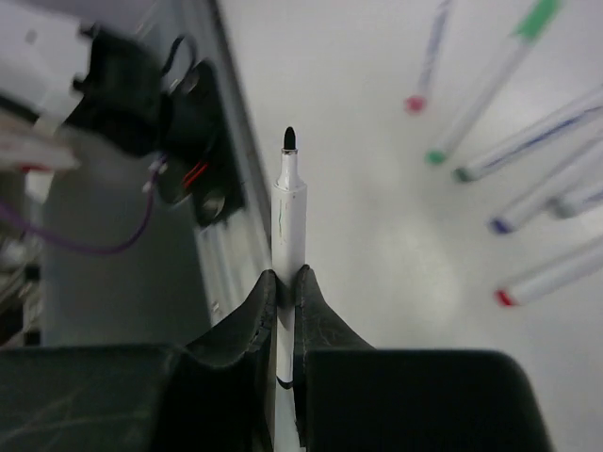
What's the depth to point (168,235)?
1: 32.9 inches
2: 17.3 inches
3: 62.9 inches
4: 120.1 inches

2: 17.3 inches

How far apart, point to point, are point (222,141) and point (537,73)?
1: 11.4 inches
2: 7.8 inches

1: 11.4 inches

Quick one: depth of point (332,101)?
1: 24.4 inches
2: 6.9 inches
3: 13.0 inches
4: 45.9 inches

3: 13.0 inches

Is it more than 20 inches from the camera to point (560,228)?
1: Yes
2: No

2: No

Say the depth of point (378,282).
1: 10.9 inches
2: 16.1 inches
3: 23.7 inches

1: 10.9 inches

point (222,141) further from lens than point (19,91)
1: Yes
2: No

1: Yes

